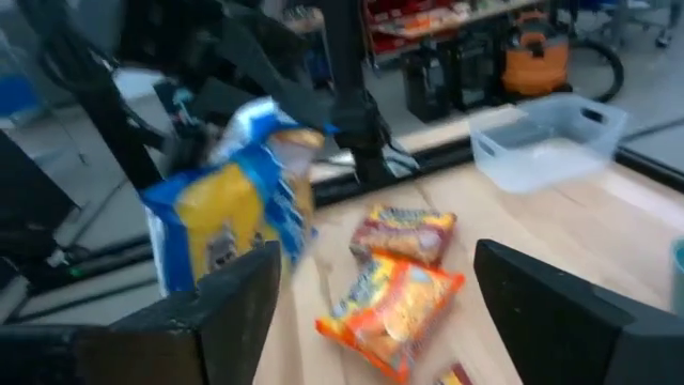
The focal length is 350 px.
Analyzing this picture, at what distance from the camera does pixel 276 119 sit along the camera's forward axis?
6.34 inches

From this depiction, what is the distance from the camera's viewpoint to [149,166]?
0.521 m

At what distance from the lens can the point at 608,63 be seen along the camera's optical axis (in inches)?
111.40

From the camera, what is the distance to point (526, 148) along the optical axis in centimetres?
62.6

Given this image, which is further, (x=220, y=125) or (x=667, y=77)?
(x=667, y=77)

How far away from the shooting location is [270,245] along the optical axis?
0.327 ft

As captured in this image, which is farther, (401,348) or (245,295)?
(401,348)

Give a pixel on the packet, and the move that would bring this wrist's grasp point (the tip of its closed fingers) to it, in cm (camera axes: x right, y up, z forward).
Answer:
[229, 219], offset (-5.3, 0.9, 2.1)

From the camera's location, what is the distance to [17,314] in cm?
191.5

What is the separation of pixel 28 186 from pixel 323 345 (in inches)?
120.95

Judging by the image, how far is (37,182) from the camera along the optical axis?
257.4 cm

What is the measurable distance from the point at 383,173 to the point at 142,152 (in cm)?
38.6

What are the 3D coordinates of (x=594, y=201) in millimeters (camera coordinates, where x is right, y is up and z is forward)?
(350, -10, 478)

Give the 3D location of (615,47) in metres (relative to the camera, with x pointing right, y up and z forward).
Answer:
(2.312, 1.246, 2.921)

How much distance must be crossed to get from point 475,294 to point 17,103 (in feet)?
14.595

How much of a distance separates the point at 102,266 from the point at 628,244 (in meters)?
0.788

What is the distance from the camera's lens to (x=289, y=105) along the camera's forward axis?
0.593 ft

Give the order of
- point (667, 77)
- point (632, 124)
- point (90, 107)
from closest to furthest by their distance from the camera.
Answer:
point (90, 107), point (632, 124), point (667, 77)
